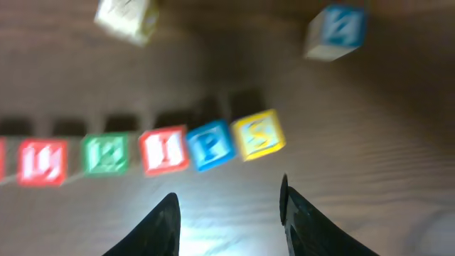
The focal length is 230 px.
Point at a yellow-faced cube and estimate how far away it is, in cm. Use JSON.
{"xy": [259, 138], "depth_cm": 17.2}
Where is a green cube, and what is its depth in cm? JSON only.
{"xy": [104, 148], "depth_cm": 16.0}
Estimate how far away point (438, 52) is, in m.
0.21
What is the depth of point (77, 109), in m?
0.19
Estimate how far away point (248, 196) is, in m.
0.20
